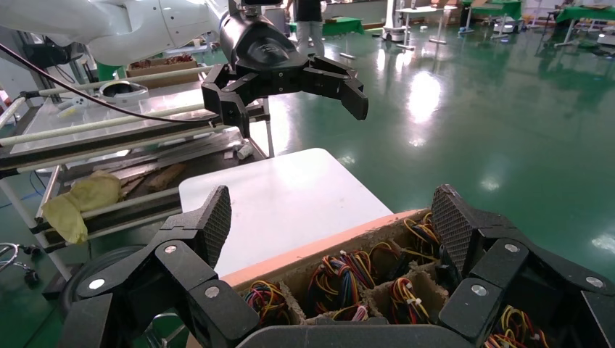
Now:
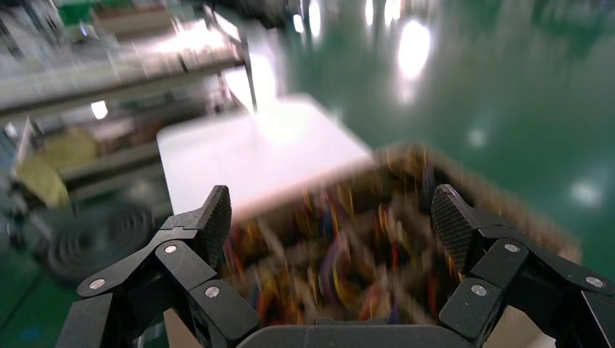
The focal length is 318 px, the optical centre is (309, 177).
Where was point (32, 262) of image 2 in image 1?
[44, 299]
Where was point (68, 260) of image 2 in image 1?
hidden
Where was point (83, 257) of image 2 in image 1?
hidden
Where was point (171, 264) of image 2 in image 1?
on the gripper
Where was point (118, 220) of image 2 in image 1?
hidden
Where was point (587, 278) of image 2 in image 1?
on the gripper
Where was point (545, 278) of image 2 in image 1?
on the gripper
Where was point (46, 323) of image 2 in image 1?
out of view
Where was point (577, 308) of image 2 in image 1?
on the gripper
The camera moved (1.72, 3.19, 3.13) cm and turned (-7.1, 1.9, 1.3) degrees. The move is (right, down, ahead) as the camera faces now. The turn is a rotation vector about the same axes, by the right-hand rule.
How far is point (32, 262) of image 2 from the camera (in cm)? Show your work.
In image 1: (44, 299)
Lens distortion: small
With the camera's turn undone = (44, 299) rotated by (7.1, -1.9, -1.3) degrees = (39, 264)
Shift in x = 39 - 32 = 7 px, too small to triangulate
Depth by eye ≈ 149.0 cm
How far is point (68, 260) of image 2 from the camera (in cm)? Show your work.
In image 1: hidden, so can't triangulate
Depth by eye ≈ 82.6 cm
